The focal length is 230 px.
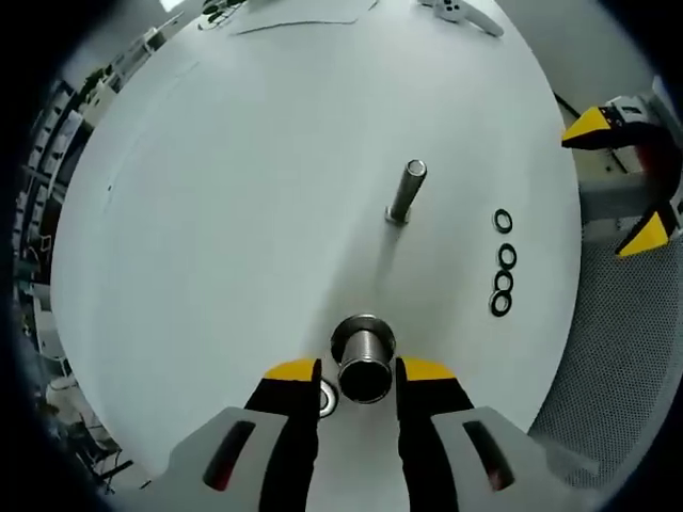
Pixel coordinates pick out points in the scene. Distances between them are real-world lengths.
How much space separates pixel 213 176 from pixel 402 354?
0.207 m

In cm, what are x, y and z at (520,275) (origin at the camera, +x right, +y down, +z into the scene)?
(12.8, 1.3, 14.1)

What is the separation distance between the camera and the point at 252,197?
0.155 m

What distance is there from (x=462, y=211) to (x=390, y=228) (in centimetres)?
5.7

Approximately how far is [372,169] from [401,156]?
26 mm

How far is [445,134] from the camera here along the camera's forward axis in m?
0.159

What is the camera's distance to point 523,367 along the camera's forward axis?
0.429ft

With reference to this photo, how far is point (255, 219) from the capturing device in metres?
0.153

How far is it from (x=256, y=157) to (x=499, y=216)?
0.202 m

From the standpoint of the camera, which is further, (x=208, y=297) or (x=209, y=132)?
(x=209, y=132)

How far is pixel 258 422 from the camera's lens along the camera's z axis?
5.2 cm

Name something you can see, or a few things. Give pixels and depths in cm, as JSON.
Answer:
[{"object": "white table", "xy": [213, 214], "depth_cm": 15.5}, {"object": "stud", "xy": [365, 361], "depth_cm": 7.2}]

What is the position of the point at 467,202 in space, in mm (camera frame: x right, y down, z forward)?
(84, -43, 150)

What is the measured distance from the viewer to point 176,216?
6.17 inches

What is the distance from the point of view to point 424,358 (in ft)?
0.448

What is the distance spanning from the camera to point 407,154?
15.7 centimetres
